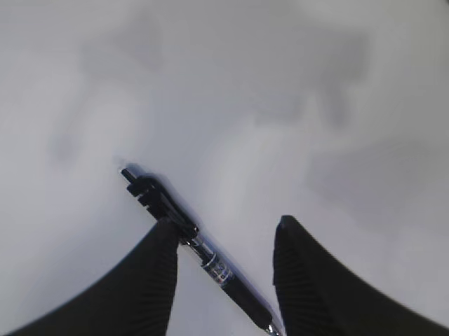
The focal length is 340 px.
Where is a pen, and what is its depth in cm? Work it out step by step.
Location: (145, 187)
Endpoints: (129, 170), (274, 322)
Apparent size = √((274 - 129)² + (322 - 170)²) = 210 px
Actual size ≈ 13.3 cm
Depth = focal length × actual size / apparent size = 340 × 13.3 / 210 = 21.5 cm
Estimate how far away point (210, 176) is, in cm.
20.9
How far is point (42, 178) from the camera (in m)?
0.207
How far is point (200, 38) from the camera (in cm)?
19.4
